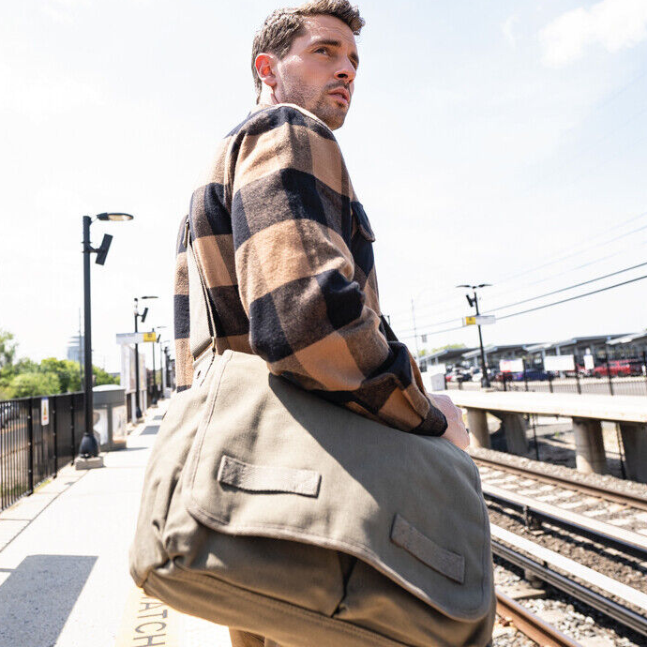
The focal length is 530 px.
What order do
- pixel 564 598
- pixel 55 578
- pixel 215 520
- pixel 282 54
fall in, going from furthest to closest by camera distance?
pixel 564 598
pixel 55 578
pixel 282 54
pixel 215 520

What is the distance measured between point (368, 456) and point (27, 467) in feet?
31.8

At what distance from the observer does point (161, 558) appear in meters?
0.88

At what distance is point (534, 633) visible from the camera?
14.9 feet

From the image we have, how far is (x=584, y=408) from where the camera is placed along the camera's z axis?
14965 mm

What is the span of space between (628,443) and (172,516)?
16.4 m

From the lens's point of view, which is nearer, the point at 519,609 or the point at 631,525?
the point at 519,609

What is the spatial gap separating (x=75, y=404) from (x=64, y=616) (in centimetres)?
1052

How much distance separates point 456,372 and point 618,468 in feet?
187

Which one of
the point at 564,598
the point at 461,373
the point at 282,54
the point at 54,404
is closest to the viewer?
the point at 282,54

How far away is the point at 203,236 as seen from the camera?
121cm

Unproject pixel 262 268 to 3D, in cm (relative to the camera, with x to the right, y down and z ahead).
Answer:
(-12, -10, 102)

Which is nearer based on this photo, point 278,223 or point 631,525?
point 278,223

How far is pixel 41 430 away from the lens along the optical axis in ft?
33.0

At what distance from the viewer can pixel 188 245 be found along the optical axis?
140 centimetres

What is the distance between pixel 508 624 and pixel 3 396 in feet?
246

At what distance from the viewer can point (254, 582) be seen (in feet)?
2.85

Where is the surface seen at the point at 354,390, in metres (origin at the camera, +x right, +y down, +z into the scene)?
(0.06, 0.12, 0.98)

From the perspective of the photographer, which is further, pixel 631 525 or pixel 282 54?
pixel 631 525

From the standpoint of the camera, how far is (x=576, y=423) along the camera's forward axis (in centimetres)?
1496

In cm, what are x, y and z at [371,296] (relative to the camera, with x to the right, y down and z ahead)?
(12, -7, 132)

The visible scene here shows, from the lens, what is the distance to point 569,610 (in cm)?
553

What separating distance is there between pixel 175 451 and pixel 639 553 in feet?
25.0
